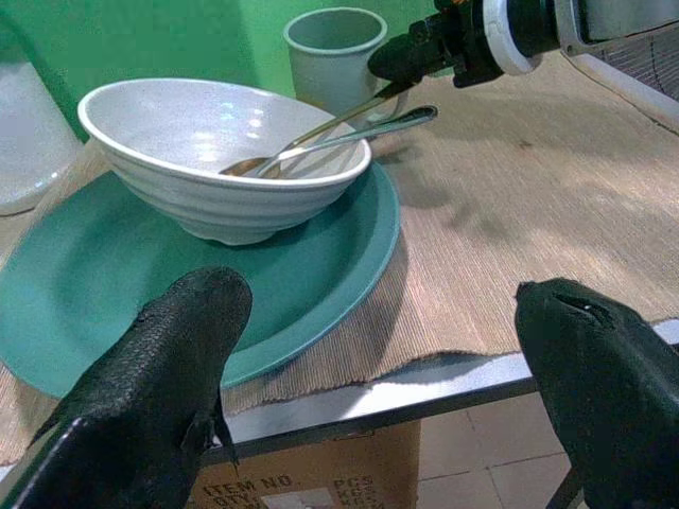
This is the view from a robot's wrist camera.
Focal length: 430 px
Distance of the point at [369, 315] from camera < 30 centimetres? Yes
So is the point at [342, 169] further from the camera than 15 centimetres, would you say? Yes
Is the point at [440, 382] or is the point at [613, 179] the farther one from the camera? The point at [613, 179]
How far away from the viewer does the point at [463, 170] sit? 32.1 centimetres
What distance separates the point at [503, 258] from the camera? 25.4 centimetres
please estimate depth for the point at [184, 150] 28.4 centimetres
